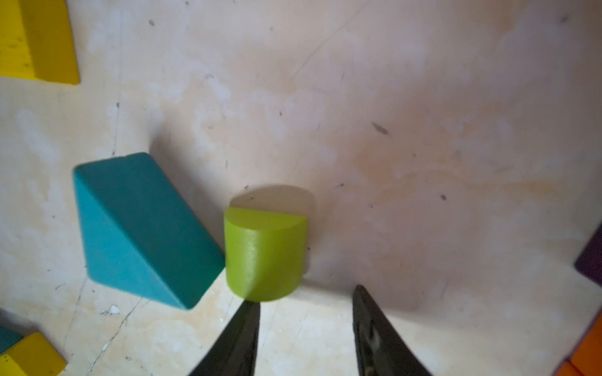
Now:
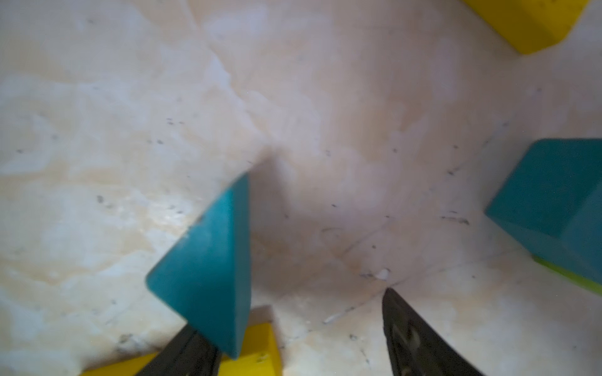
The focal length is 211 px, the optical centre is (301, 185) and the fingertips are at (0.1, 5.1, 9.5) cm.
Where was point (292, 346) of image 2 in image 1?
[95, 369]
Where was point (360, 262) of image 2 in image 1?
[93, 304]
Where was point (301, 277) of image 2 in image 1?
[67, 323]
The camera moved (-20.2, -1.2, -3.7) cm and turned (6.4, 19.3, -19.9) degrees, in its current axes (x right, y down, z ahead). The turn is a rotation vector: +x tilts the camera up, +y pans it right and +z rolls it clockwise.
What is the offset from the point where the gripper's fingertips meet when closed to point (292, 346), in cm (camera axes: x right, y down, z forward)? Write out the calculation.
Match in image 1: (95, 369)
Lens distortion: small
With the camera's turn undone = (95, 369) rotated by (-6.4, -19.3, 19.9) degrees = (-327, 406)
Shift in x = -327 - 292 = -619 px
Pixels from centre = -327 - 301 = -628 px
Depth = (focal length * move right - pixels from centre * move ahead) / shift = (211 * (-20.2) - (-628) * (-3.7)) / (-619) = (-4262.2 - 2323.6) / (-619) = -6585.8 / (-619) = 10.6 cm
Right of the camera: about -0.4 cm
Down from the camera: about 7.5 cm
From the fingertips = (right, down, depth) - fingertips = (-0.4, 7.5, 10.6) - (0.1, 5.1, 9.5) = (-0.5, 2.4, 1.1) cm
Would closing now pinch that exact spot? no
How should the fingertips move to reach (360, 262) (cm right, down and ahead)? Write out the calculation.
Match in image 1: (93, 304)
Lens distortion: small
With the camera's turn undone = (93, 304) rotated by (-6.4, -19.3, 19.9) degrees = (-237, 274)
Shift in x = -237 - 360 = -597 px
Pixels from centre = -237 - 301 = -538 px
Depth = (focal length * move right - pixels from centre * move ahead) / shift = (211 * (-20.2) - (-538) * (-3.7)) / (-597) = (-4262.2 - 1990.6) / (-597) = -6252.8 / (-597) = 10.5 cm
Right of the camera: about 2.9 cm
Down from the camera: about 3.6 cm
From the fingertips = (right, down, depth) - fingertips = (2.9, 3.6, 10.5) - (0.1, 5.1, 9.5) = (2.8, -1.5, 1.0) cm
Would closing now pinch that exact spot? no
